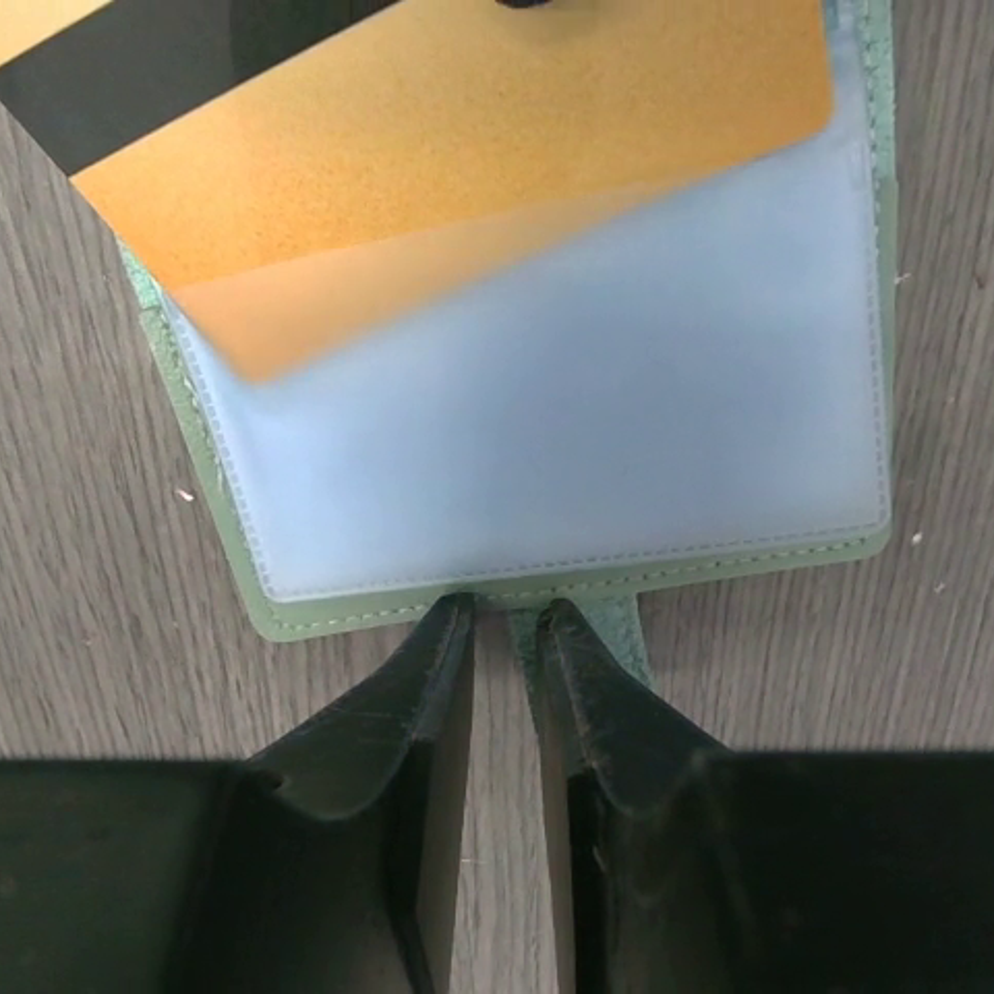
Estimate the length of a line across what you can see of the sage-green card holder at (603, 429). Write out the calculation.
Actual size: about 10.7 cm
Opposite edges: (202, 496), (892, 263)
Size in the image = sqrt((892 - 202)^2 + (496 - 263)^2) = 728 px
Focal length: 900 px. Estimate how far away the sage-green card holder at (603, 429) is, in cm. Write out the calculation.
Depth = focal length * actual size / size in the image = 900 * 10.7 / 728 = 13.2 cm
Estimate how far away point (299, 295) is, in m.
0.12
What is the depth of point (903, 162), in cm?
12.2
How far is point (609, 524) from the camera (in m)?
0.13
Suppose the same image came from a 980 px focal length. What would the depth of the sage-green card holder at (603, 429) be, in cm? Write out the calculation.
Depth = focal length * actual size / size in the image = 980 * 10.7 / 728 = 14.4 cm
